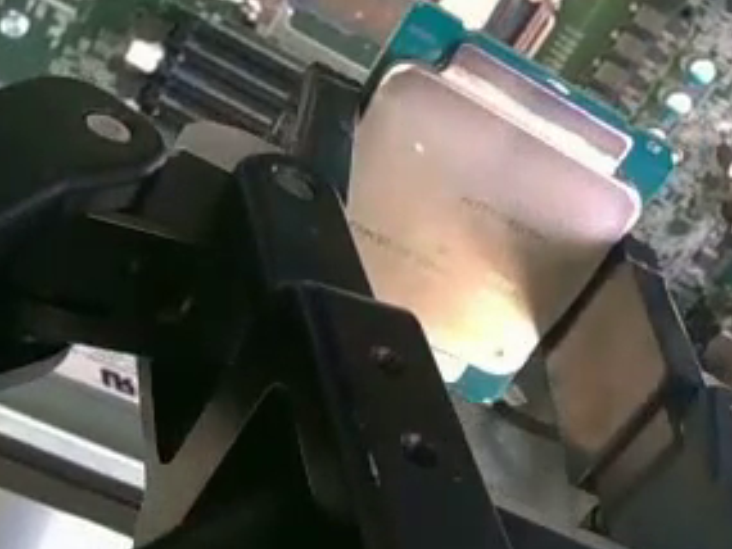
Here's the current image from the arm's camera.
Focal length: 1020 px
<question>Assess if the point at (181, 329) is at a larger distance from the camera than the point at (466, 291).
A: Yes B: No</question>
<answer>B</answer>
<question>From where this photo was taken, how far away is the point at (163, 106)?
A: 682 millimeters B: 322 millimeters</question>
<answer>B</answer>
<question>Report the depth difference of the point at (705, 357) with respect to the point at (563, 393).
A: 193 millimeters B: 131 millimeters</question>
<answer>A</answer>
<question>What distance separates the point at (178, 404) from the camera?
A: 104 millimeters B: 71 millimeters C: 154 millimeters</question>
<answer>A</answer>
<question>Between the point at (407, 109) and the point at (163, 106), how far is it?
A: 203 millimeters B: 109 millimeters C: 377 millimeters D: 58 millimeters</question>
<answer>A</answer>
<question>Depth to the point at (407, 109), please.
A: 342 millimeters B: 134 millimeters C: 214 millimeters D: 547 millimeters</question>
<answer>B</answer>
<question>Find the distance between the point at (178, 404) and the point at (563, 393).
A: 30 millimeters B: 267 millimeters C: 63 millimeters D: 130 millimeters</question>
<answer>C</answer>
